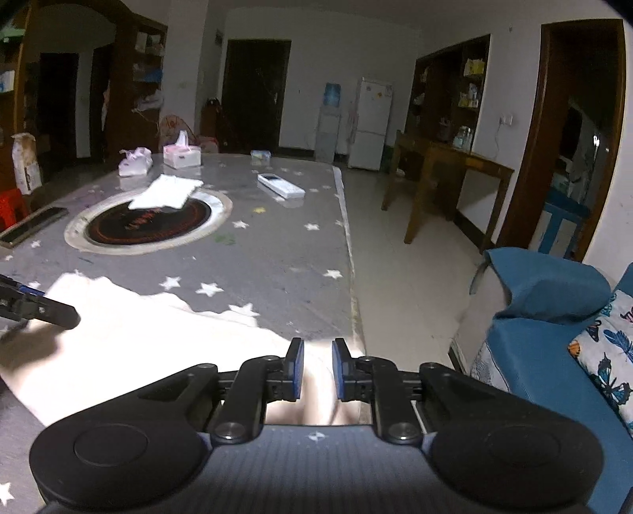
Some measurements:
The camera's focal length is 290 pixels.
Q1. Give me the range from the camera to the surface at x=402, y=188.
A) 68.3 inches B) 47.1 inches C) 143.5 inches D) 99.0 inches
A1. C

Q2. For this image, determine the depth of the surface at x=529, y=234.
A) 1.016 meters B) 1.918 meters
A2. B

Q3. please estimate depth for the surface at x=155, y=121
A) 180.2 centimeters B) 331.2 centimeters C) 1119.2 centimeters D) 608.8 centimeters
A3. B

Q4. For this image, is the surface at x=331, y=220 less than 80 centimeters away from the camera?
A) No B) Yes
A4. B

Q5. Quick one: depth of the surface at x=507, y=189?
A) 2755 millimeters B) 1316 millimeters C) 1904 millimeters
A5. C

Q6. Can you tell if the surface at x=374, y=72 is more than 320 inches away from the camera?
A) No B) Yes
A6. A

